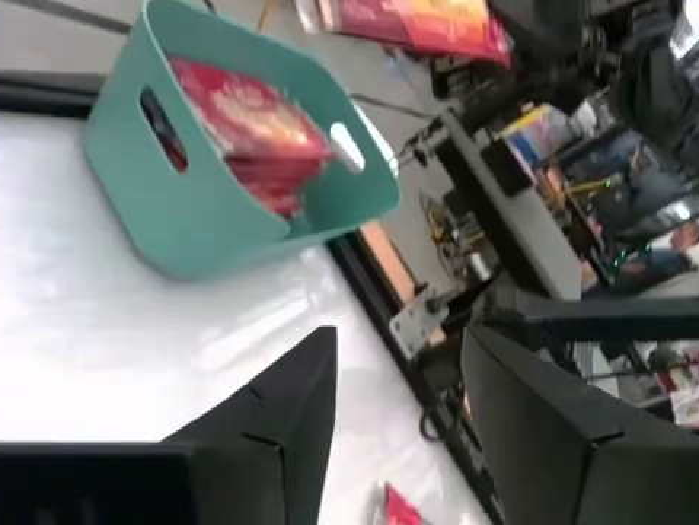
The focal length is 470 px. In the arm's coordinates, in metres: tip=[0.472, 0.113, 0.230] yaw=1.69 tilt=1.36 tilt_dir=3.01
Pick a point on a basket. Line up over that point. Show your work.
Basket: at (179, 204)
Where the gripper would land: below the image
Offset right in the image ≈ -0.023 m
Offset up in the image ≈ 0.191 m
Image right, in the arm's axes = (cos(yaw), sin(yaw)) = (cos(1.69), sin(1.69)) = (-0.119, 0.993)
Image up, in the arm's axes = (-sin(yaw), cos(yaw)) = (-0.993, -0.119)
Move = offset right · image right + offset up · image up = -0.023 · (-0.119, 0.993) + 0.191 · (-0.993, -0.119) = (-0.187, -0.046) m
Goal = tip + move = (0.472, 0.113) + (-0.187, -0.046) = (0.285, 0.067) m
Distance to move = √((-0.187)² + (-0.046)²) = 0.193 m
Lined up before the move (within 0.02 m)? 0.193 ≥ 0.02, so no
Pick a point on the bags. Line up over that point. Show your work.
Bags: at (252, 124)
Where the gripper would land: below the image
Offset right in the image ≈ -0.013 m
Offset up in the image ≈ 0.296 m
Image right, in the arm's axes = (cos(yaw), sin(yaw)) = (cos(1.69), sin(1.69)) = (-0.119, 0.993)
Image up, in the arm's axes = (-sin(yaw), cos(yaw)) = (-0.993, -0.119)
Move = offset right · image right + offset up · image up = -0.013 · (-0.119, 0.993) + 0.296 · (-0.993, -0.119) = (-0.292, -0.048) m
Goal = tip + move = (0.472, 0.113) + (-0.292, -0.048) = (0.180, 0.065) m
Distance to move = √((-0.292)² + (-0.048)²) = 0.296 m
Lined up before the move (within 0.02 m)? 0.296 ≥ 0.02, so no
